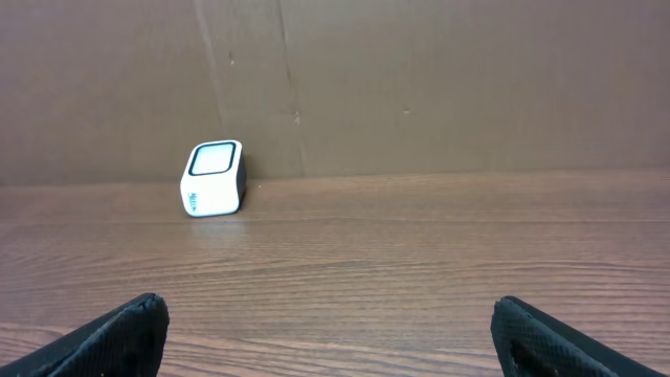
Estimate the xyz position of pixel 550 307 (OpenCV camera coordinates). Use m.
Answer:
(0.203, 0.112, 0.313)

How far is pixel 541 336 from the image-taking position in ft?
0.239

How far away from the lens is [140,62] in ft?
2.010

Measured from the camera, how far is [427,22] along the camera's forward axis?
1.661 feet

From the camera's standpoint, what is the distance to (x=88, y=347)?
6.6 cm

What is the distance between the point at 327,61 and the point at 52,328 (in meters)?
0.498

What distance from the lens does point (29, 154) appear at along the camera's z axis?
74.9 cm

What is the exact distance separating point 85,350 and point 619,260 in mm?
463

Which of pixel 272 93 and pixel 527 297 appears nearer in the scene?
pixel 527 297

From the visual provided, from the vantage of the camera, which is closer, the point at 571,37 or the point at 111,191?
the point at 571,37

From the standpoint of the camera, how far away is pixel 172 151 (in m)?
0.680

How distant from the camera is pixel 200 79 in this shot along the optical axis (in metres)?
0.606

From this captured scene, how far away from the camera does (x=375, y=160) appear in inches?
24.17

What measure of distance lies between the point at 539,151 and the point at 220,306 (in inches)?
21.08

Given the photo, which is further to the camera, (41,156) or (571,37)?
(41,156)

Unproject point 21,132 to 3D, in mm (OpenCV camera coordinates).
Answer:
(-672, -118, 728)

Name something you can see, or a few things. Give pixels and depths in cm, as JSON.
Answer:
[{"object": "cardboard wall", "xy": [420, 85], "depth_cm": 54.7}]

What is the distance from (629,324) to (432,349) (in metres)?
0.171
